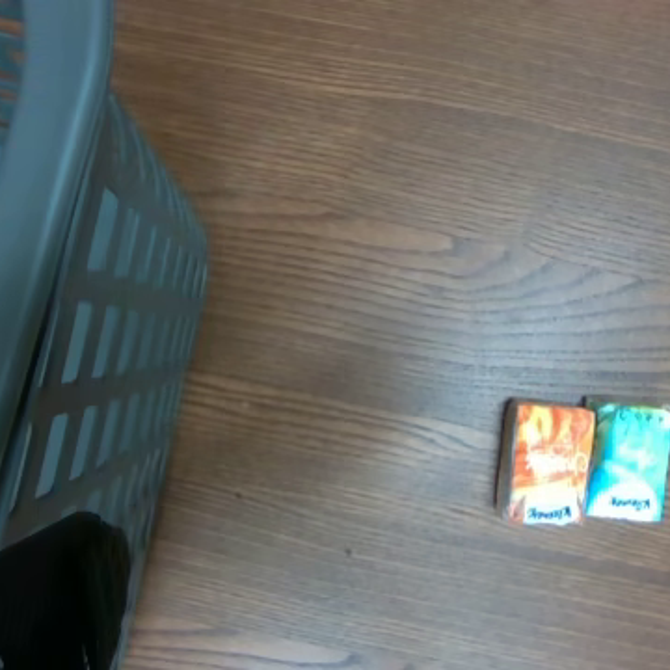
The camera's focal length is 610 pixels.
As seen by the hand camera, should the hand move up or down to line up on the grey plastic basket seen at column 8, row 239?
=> Up.
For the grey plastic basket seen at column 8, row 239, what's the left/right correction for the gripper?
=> Left: 7.6 cm.
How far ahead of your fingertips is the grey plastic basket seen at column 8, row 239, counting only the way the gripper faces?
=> Roughly 4.1 cm.
